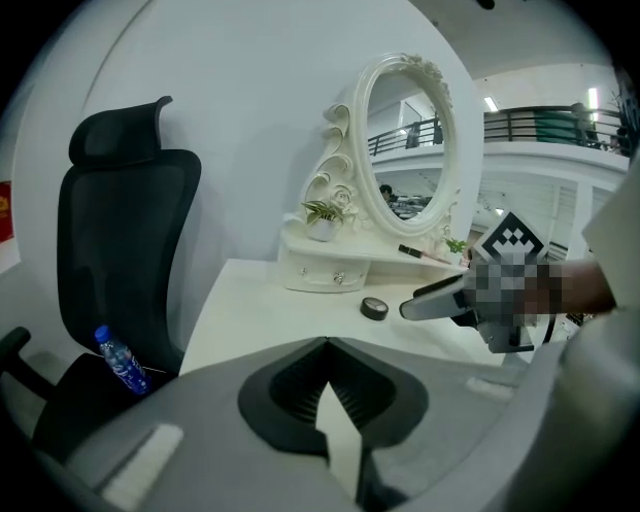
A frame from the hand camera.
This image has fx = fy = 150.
**Question:** What's the camera's distance to the point at [324, 302]? A rough figure will do.
**Answer:** 0.27 m

**Question:** How far from the camera would you say the point at [313, 149] is? A rough figure will do.
**Answer:** 0.38 m

**Question:** depth from camera for the point at [205, 280]
A rough figure will do.
**Answer:** 0.39 m

**Question:** How far is the point at [313, 149] to the point at [324, 302]? A rough figure will do.
**Answer:** 0.39 m

